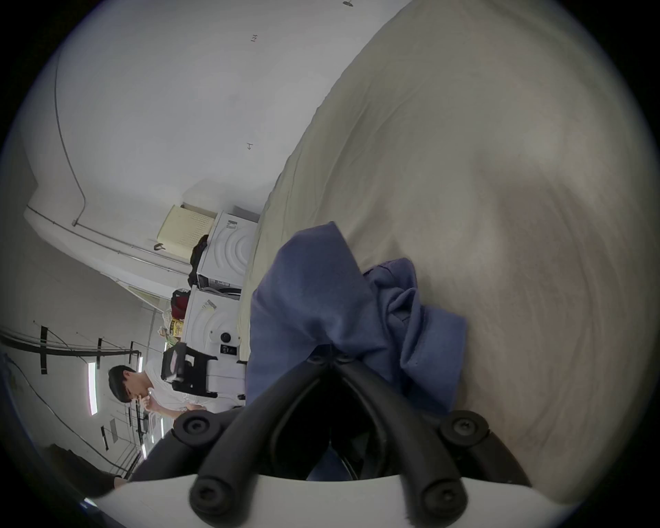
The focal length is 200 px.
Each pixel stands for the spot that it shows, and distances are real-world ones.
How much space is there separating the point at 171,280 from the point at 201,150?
145.8cm

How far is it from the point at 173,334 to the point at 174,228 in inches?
34.62

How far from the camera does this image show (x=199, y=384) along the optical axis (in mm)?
154

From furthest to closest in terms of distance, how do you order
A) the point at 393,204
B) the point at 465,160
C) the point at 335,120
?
the point at 335,120
the point at 393,204
the point at 465,160

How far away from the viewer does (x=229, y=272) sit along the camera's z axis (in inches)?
48.49

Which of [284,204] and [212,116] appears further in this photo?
[212,116]

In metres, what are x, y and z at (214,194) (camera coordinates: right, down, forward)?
(-0.953, -0.571, 1.360)

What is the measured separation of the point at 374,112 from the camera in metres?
0.17

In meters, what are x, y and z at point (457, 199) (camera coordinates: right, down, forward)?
(0.062, -0.031, 0.079)

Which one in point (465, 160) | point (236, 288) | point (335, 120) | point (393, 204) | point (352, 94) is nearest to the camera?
point (465, 160)

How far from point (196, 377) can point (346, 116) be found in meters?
0.41

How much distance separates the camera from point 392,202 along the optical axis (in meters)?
0.12

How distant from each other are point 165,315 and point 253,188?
3.883 ft

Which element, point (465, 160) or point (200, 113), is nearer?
point (465, 160)

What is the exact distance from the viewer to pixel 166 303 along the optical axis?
3.60 metres

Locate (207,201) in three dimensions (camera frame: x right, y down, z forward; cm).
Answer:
(-107.0, -54.1, 142.6)

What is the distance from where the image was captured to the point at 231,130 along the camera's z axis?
0.88m

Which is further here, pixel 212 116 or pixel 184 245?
pixel 184 245

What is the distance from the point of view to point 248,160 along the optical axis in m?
1.09

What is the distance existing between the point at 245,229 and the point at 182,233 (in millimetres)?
584

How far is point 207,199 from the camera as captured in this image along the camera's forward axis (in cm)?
139.8

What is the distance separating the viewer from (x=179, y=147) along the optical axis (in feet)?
3.00

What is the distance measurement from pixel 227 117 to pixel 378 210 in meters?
1.20
